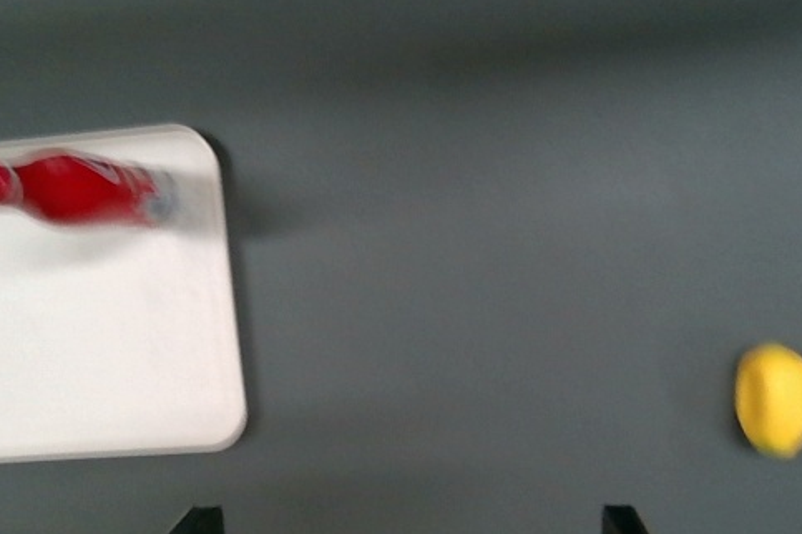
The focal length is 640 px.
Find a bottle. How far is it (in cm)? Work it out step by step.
Position in the image: (60, 186)
Edges: (58, 151), (58, 223)
Size in pixels = 223 - 151 = 72 px
Actual size ≈ 4.5 cm
Depth = focal length · actual size / size in pixels = 640 · 4.5 / 72 = 40.0 cm
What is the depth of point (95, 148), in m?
0.527
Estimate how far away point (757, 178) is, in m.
0.505
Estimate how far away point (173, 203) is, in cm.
52.8
